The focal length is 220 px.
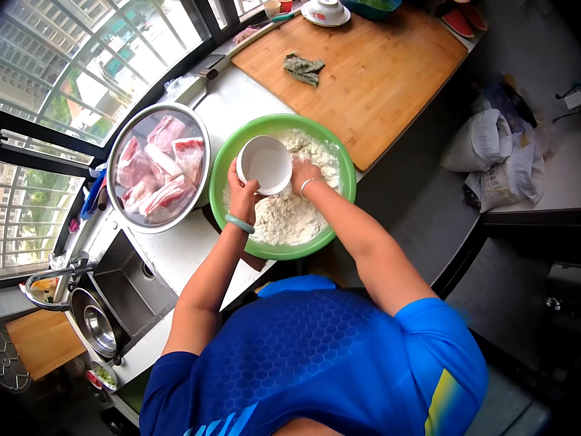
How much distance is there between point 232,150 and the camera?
49.0cm

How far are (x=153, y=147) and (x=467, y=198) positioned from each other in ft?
5.855

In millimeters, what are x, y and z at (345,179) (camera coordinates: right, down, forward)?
(130, -90, 508)

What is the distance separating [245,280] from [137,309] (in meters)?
0.624

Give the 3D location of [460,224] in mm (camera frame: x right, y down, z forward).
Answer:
(1240, 66, 1273)

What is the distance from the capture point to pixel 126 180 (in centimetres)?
50.2

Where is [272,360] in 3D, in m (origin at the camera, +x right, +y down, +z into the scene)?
(-0.016, 0.143, 0.189)

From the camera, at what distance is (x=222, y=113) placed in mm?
606

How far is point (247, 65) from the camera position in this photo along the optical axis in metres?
0.576

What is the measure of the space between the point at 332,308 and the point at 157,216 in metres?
0.477

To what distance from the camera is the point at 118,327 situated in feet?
2.133

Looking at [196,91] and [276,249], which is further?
[196,91]

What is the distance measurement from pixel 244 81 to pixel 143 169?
407 mm

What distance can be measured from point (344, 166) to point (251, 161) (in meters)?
0.214

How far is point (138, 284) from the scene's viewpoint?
2.584ft

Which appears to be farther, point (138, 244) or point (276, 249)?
point (138, 244)

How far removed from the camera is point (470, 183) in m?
1.148

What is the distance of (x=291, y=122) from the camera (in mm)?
489

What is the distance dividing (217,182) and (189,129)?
175mm

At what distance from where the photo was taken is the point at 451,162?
46.92 inches
